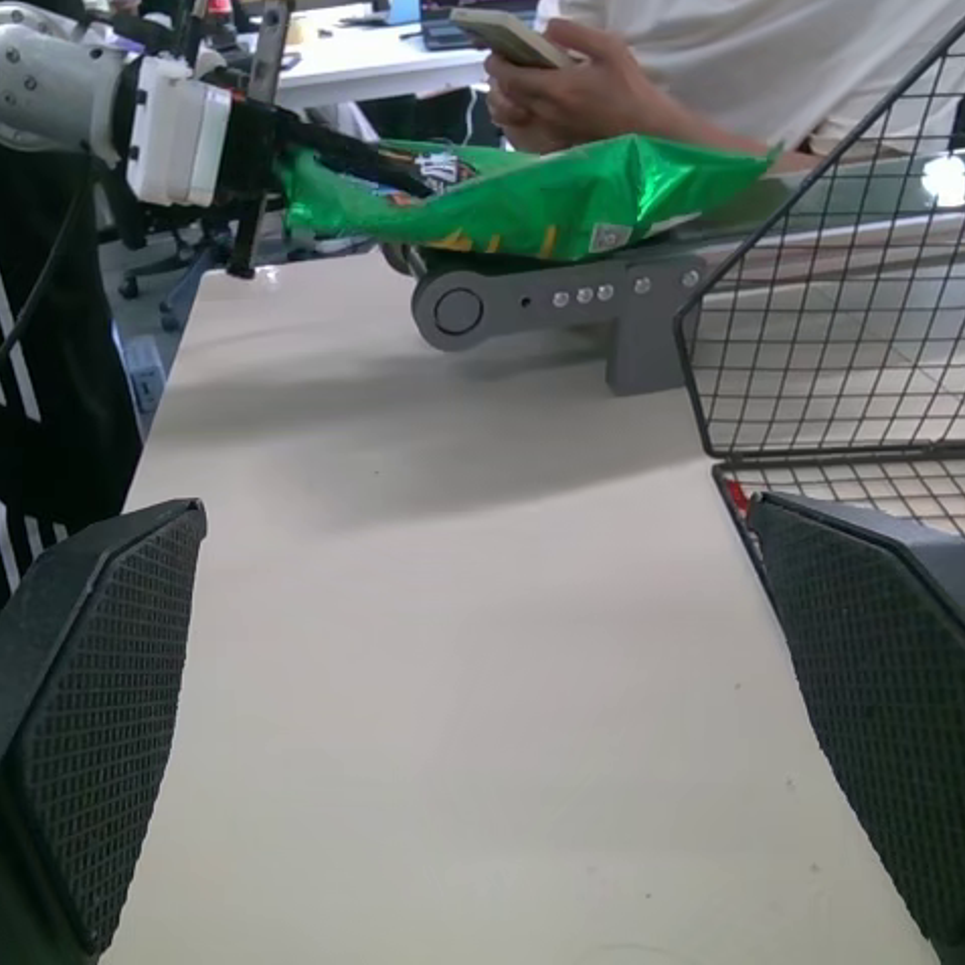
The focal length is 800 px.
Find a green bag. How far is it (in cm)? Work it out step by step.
Position in the image: (583, 201)
Edges: (291, 206), (734, 194)
Apparent span = √((734 − 291)² + (206 − 194)²) = 443 px
True span ≈ 19.0 cm
Depth = focal length × true span ÷ apparent span = 800 × 19.0 ÷ 443 = 34.3 cm
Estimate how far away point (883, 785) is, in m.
0.076
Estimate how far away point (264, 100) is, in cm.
35.5
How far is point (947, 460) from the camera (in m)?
0.332
